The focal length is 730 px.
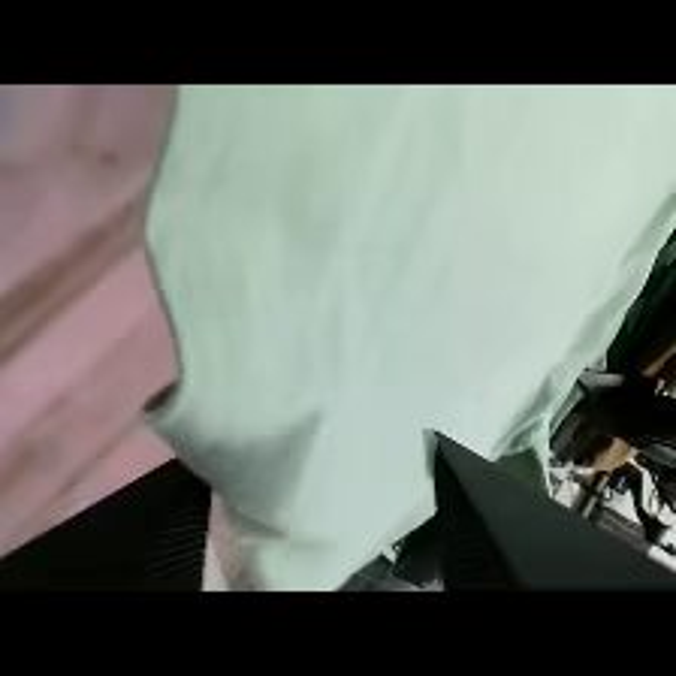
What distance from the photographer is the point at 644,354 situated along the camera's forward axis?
3.151 ft

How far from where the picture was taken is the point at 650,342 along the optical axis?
3.120 feet
